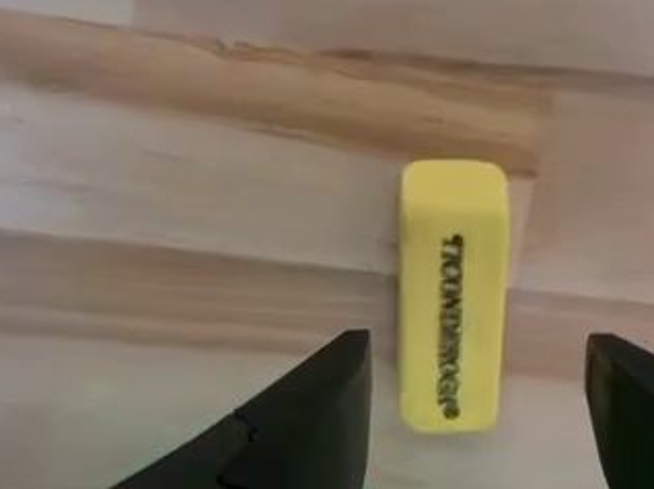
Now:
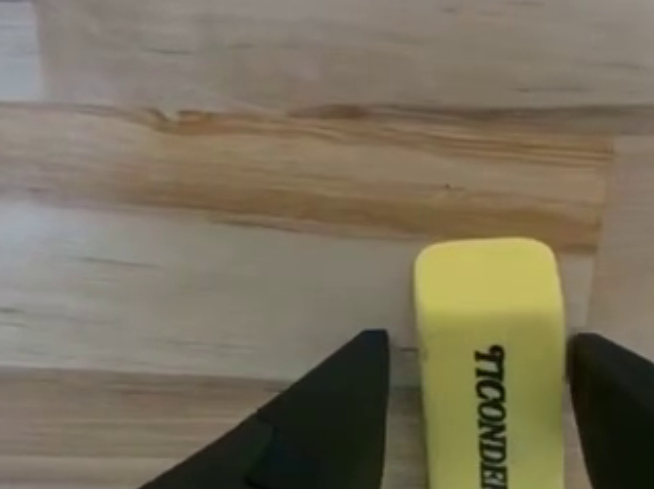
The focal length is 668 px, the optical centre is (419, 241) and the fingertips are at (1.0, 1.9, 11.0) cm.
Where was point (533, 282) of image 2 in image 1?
[488, 195]
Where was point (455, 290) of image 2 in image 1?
[431, 197]
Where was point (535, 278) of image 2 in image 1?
[490, 192]
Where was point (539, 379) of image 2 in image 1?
[490, 266]
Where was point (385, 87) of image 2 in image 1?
[390, 39]
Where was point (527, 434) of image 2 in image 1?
[477, 308]
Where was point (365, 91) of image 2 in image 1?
[376, 41]
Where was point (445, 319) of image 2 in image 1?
[421, 215]
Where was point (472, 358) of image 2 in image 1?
[440, 244]
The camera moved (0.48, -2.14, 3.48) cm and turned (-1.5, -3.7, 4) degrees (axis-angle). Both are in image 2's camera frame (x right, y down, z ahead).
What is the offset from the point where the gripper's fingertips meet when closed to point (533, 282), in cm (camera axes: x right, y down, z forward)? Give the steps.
Same point in image 1: (488, 195)
Lens distortion: small
Corrected for the turn = (488, 195) rotated by (1.5, 3.7, -4) degrees = (528, 171)
Parallax in y = 171 − 282 = -111 px
Pixels from centre = 171 − 241 = -70 px
Depth = (focal length × move down − pixels from centre × move ahead) / parallax = (668 × (-2.14) − (-70) × 3.48) / (-111) = (-1429.52 − (-243.6)) / (-111) = -1185.92 / (-111) = 10.7 cm
Right of the camera = (x − centre x) × depth / focal length = (533 − 419) × 10.7 / 668 = 1.8 cm
Down from the camera = (y − centre y) × depth / focal length = (282 − 241) × 10.7 / 668 = 0.7 cm
From the fingertips = (right, down, depth) − fingertips = (1.8, 0.7, 10.7) − (1.0, 1.9, 11.0) = (0.8, -1.2, -0.3) cm
Would the fingertips close on that exact spot? maybe
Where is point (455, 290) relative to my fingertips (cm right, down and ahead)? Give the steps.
Same point in image 1: (431, 197)
Lens distortion: small
Corrected for the turn = (431, 197) rotated by (1.5, 3.7, -4) degrees = (471, 177)
Parallax in y = 177 − 290 = -113 px
Pixels from centre = 177 − 241 = -64 px
Depth = (focal length × move down − pixels from centre × move ahead) / parallax = (668 × (-2.14) − (-64) × 3.48) / (-113) = (-1429.52 − (-222.72)) / (-113) = -1206.8 / (-113) = 10.7 cm
Right of the camera = (x − centre x) × depth / focal length = (455 − 419) × 10.7 / 668 = 0.6 cm
Down from the camera = (y − centre y) × depth / focal length = (290 − 241) × 10.7 / 668 = 0.8 cm
From the fingertips = (right, down, depth) − fingertips = (0.6, 0.8, 10.7) − (1.0, 1.9, 11.0) = (-0.4, -1.1, -0.3) cm
Would the fingertips close on that exact spot? maybe
